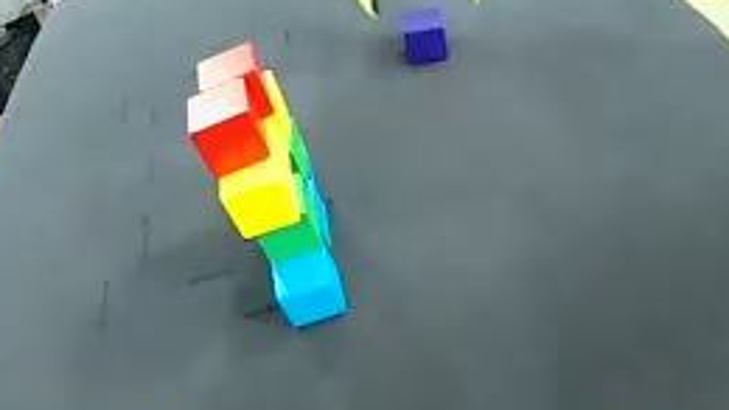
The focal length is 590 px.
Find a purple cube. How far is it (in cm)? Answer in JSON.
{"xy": [424, 29], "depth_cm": 42.3}
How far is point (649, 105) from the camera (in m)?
0.378
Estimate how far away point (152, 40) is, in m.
0.564
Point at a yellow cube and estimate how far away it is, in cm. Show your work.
Location: (262, 197)
Opposite edges: (221, 177), (290, 164)
Size in pixels = √((290 − 221)² + (177 − 164)²) = 70 px
Physical size ≈ 3.4 cm
Distance = focal length × physical size / size in pixels = 590 × 3.4 / 70 = 28.7 cm
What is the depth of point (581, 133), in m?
0.373
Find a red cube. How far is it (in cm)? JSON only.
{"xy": [220, 116], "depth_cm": 25.5}
